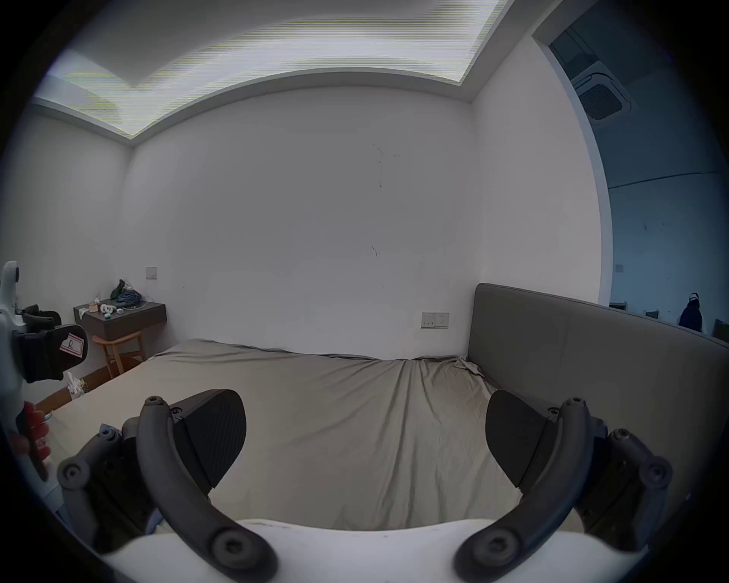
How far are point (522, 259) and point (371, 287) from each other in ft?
2.73

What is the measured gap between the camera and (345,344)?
1.30 metres

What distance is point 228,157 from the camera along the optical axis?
1.12 metres

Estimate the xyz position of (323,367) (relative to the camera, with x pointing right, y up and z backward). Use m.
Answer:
(-0.227, -0.419, -1.147)

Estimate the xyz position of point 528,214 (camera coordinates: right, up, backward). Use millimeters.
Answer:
(771, 366, -781)

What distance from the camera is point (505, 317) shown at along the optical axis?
35.12 inches

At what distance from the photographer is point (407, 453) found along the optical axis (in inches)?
21.74

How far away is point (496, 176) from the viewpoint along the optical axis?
1.01 meters

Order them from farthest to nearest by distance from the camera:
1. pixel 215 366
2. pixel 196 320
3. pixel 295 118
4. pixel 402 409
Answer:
pixel 196 320 > pixel 295 118 > pixel 215 366 > pixel 402 409

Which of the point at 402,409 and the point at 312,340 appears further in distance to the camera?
the point at 312,340

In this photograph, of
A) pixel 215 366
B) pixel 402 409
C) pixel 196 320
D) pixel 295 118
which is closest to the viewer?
pixel 402 409

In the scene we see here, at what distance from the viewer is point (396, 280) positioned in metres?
1.25

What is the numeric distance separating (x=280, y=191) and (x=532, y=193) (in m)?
1.38

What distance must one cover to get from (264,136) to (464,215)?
142.1cm

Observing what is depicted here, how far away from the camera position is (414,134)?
1.13 m

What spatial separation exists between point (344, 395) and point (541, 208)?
120.7 cm

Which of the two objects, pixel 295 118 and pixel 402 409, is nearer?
pixel 402 409

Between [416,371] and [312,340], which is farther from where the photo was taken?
[312,340]

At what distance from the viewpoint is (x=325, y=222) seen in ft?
3.94

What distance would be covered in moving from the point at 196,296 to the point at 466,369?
1855 millimetres

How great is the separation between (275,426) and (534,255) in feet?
4.16

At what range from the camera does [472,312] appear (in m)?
1.29

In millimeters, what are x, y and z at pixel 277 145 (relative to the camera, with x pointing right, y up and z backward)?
(-566, 953, -1122)
